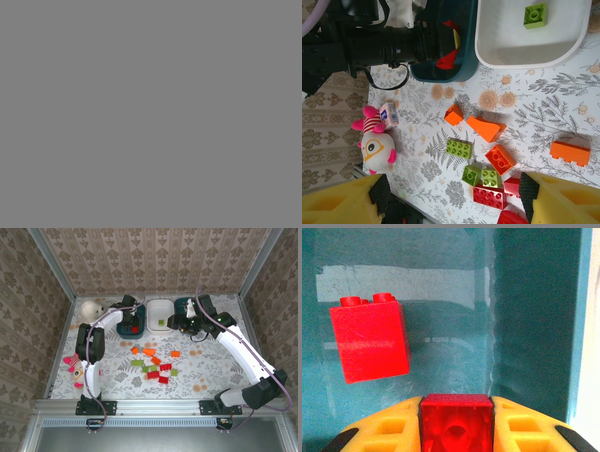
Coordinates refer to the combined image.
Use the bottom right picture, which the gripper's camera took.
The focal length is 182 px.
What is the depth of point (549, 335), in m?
0.092
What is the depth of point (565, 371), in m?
0.084
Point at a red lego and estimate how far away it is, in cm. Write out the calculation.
Pixel: (456, 421)
Opposite edges: (420, 422), (493, 422)
Size in the image = 493 - 420 = 73 px
True size ~ 2.8 cm
Depth = focal length * true size / size in the image = 182 * 2.8 / 73 = 7.0 cm
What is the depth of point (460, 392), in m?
0.136
